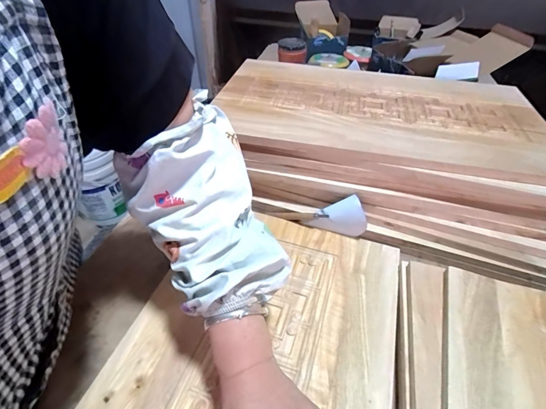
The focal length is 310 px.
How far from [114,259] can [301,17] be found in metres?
0.965

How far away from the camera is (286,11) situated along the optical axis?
66.88 inches

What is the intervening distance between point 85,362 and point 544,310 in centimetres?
56.1

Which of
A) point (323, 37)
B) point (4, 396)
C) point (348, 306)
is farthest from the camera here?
point (323, 37)

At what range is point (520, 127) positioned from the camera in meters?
0.505

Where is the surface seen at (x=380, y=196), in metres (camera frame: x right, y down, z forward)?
(0.170, -0.013, 0.496)

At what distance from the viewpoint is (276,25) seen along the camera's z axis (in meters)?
1.743

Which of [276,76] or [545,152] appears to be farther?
[276,76]

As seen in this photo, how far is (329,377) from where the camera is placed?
0.366m

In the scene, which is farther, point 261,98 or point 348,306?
point 261,98

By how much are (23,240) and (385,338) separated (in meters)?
0.389

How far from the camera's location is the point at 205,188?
0.296 meters

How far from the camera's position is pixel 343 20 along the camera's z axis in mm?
1032

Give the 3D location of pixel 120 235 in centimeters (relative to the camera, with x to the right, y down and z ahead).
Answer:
(-25.6, 5.2, 52.9)

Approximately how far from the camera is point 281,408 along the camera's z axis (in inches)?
10.92

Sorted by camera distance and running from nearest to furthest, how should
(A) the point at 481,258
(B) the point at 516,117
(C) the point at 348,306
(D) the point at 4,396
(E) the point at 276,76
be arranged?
1. (D) the point at 4,396
2. (C) the point at 348,306
3. (A) the point at 481,258
4. (B) the point at 516,117
5. (E) the point at 276,76

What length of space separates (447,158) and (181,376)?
44.9cm

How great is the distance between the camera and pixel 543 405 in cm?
30.6

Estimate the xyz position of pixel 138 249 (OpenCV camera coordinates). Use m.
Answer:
(-0.219, 0.073, 0.512)

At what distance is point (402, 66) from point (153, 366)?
33.09 inches

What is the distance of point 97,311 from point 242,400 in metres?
0.270

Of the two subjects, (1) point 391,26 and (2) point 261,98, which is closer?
(2) point 261,98

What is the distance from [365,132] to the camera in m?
0.502
